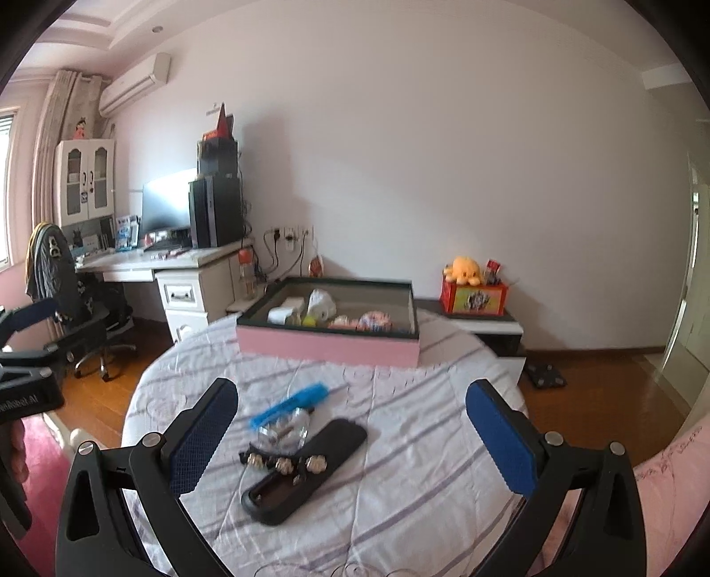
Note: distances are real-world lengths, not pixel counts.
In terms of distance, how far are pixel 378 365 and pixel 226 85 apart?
74.37 inches

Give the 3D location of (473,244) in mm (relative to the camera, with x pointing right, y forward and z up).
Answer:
(681, 1373, 329)

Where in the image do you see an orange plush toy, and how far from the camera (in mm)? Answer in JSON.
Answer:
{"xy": [464, 271], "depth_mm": 1242}

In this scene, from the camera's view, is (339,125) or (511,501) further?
(339,125)

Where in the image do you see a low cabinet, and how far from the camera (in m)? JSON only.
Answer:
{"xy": [484, 324], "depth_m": 1.190}

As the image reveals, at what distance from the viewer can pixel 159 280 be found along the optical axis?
109.2cm

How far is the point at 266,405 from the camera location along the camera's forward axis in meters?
0.305

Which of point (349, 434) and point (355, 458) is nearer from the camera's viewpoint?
point (355, 458)

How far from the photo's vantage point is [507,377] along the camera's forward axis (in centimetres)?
34.4

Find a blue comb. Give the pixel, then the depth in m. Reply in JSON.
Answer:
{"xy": [291, 404], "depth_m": 0.296}

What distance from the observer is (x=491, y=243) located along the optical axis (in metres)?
1.354

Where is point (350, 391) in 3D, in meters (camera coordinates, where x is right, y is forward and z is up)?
(0.001, 0.336, -0.111)

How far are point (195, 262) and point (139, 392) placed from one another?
88.5 centimetres

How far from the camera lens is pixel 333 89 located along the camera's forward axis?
1168 mm

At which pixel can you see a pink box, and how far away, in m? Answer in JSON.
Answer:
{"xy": [329, 344], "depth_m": 0.387}

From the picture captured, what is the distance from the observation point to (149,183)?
131.8 centimetres

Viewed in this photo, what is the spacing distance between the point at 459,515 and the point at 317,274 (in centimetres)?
135.6

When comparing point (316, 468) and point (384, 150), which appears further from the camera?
point (384, 150)

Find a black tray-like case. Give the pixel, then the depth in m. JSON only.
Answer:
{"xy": [306, 471], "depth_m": 0.204}

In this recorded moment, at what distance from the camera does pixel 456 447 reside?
0.239 metres

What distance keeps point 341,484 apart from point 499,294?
130.0cm

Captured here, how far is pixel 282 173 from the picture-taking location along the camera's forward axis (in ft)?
4.524
